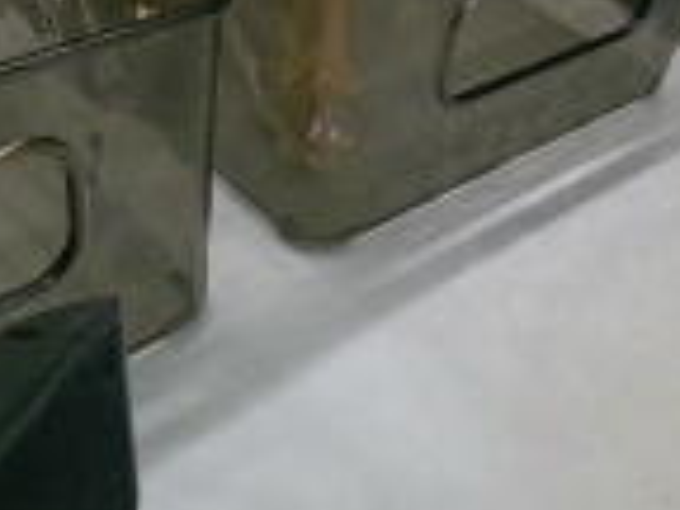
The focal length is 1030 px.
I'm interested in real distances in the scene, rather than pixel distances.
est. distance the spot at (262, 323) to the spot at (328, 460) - 0.039 metres
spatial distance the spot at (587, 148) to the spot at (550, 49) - 0.054 metres
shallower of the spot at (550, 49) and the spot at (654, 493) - the spot at (654, 493)
